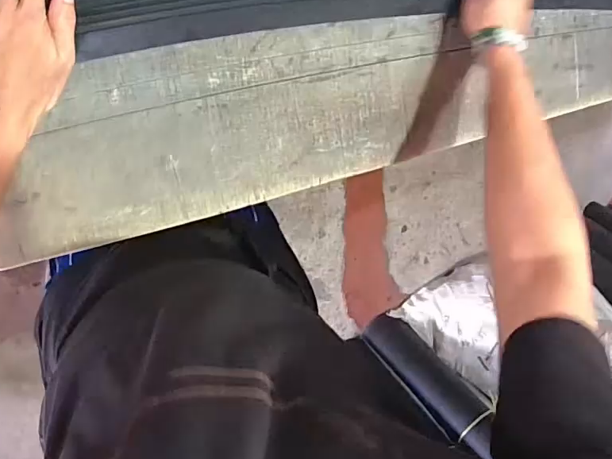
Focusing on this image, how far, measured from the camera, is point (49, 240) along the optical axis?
429mm

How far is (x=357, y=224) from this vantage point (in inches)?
63.96

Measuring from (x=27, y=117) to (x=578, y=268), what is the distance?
45.2 cm

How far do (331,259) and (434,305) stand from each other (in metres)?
0.452

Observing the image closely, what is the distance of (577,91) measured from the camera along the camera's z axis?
2.112 ft

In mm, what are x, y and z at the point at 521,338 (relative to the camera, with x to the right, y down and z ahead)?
(153, 81, 317)

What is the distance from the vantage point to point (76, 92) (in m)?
0.390

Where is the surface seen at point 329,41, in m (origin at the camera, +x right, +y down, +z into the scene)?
(0.025, -0.188, 0.465)

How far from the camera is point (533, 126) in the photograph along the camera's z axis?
41.1 cm

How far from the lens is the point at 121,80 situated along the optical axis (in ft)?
1.324

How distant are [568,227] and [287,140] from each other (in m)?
0.285

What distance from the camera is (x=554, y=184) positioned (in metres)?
0.384

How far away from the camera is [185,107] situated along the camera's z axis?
1.430ft

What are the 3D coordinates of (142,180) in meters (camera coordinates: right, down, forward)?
(-0.155, -0.045, 0.447)

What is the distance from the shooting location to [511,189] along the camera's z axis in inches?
15.84
